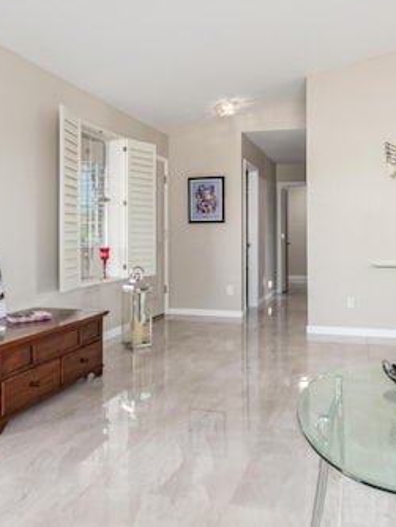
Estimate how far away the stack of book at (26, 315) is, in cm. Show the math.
Endpoints: (6, 319), (52, 314)
Real size ≈ 31.0 cm
Size in pixels = √((52 - 6)² + (319 - 314)²) = 46 px
Focal length ≈ 540 px
Distance from the camera = focal length · real size / size in pixels = 540 · 31.0 / 46 = 363.9 cm
